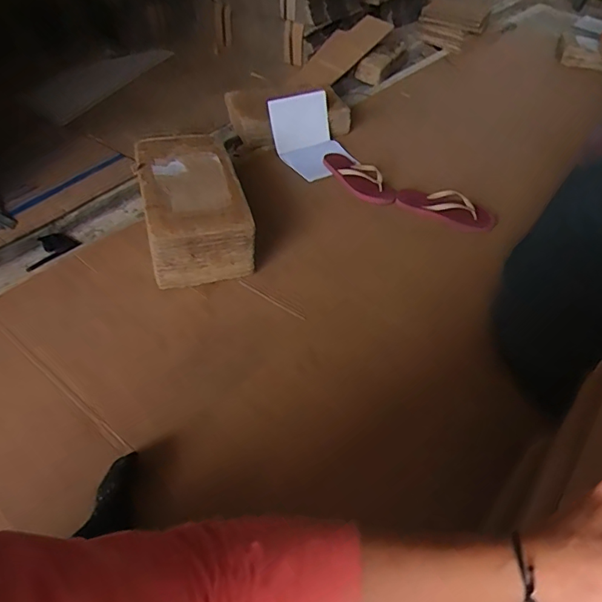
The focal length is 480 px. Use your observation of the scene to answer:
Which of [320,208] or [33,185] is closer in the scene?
[33,185]

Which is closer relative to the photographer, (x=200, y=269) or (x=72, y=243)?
(x=200, y=269)

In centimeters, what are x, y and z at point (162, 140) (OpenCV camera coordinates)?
(-33.1, -38.3, 114.5)

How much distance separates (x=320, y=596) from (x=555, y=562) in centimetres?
13.8

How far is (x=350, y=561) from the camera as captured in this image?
0.976 feet

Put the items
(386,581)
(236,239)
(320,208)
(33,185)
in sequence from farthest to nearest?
(320,208)
(33,185)
(236,239)
(386,581)

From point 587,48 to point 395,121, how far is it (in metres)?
1.072

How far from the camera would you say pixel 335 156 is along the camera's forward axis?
4.807 feet

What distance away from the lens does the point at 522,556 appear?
28.0 centimetres

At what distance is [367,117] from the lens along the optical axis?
1.647 metres

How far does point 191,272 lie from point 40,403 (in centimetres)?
37.7

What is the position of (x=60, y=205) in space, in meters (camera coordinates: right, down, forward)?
(-0.554, -0.219, 1.105)

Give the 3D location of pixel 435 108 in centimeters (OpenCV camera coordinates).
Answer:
(45.4, -65.0, 161.8)

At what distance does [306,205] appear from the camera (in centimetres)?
128.7

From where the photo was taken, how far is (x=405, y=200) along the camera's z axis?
4.357 ft

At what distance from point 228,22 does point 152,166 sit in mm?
1343

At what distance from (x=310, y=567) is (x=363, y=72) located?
6.157ft

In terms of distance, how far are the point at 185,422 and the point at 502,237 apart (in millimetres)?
885

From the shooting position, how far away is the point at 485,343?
3.137 ft

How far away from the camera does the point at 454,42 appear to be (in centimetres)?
215.4

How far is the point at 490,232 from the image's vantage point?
1232 millimetres

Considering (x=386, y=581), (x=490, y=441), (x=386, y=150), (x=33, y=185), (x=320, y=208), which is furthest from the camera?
(x=386, y=150)

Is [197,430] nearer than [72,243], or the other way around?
[197,430]
